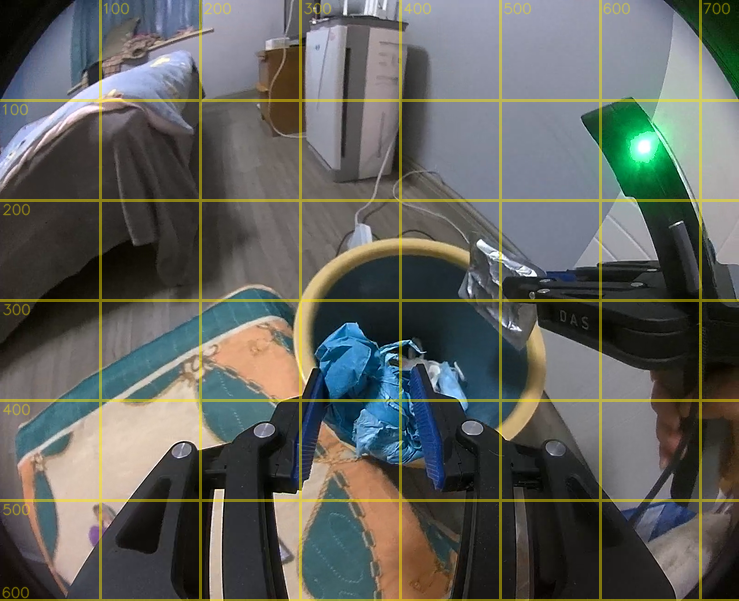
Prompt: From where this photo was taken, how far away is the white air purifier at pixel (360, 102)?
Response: 72.5 cm

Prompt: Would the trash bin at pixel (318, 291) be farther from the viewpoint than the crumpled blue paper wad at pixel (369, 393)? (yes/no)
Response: yes

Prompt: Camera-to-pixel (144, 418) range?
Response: 20.4 cm

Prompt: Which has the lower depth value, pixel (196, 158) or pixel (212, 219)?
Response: pixel (212, 219)

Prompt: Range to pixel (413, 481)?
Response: 39.8 cm

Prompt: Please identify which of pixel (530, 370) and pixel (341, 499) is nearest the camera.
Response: pixel (341, 499)

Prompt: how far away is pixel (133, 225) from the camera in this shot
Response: 43.9 cm

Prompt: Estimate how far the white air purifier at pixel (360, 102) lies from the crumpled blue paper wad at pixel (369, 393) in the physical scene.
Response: 90.5 cm

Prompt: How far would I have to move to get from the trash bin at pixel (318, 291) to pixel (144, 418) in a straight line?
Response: 23.4 cm

